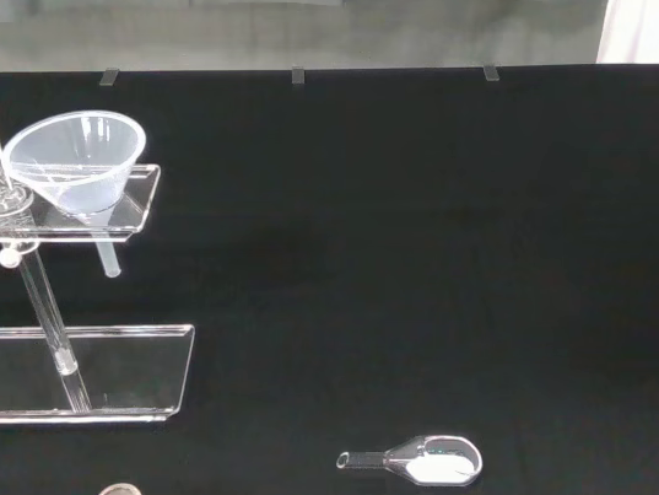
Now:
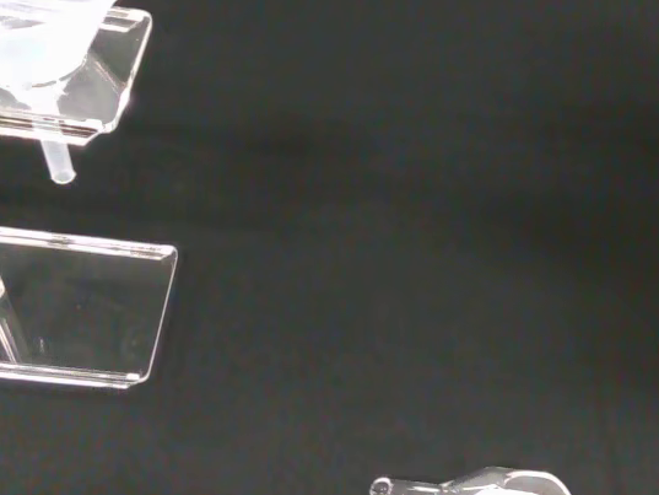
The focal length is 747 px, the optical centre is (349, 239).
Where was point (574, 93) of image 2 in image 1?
[481, 187]
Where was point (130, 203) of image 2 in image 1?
[159, 301]
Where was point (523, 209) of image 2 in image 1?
[444, 271]
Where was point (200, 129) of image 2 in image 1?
[205, 247]
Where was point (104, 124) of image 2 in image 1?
[135, 228]
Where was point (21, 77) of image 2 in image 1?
[85, 209]
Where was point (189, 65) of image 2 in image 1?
[195, 206]
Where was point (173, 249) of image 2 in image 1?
[191, 327]
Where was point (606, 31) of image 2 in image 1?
[506, 140]
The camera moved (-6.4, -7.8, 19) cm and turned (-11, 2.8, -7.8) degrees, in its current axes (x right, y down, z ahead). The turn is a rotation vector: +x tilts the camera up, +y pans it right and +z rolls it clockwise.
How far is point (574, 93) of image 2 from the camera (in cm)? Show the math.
Same point in image 1: (481, 187)
Lens distortion: small
Without the rotation = (481, 187) rotated by (11, -2.8, 7.8) degrees = (463, 57)
Disparity in x = 463 − 574 = -111 px
Pixels from centre = 463 − 349 = 114 px
Depth = (focal length × move right − pixels from centre × move ahead) ÷ disparity = (747 × (-6.4) − 114 × 19) ÷ (-111) = (-4780.8 − 2166) ÷ (-111) = -6946.8 ÷ (-111) = 62.6 cm
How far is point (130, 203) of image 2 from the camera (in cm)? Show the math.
Same point in image 1: (159, 301)
Lens distortion: small
Without the rotation = (159, 301) rotated by (11, -2.8, 7.8) degrees = (121, 128)
Disparity in y = 128 − 203 = -75 px
Pixels from centre = 128 − 239 = -111 px
Depth = (focal length × move down − pixels from centre × move ahead) ÷ disparity = (747 × (-7.8) − (-111) × 19) ÷ (-75) = (-5826.6 − (-2109)) ÷ (-75) = -3717.6 ÷ (-75) = 49.6 cm
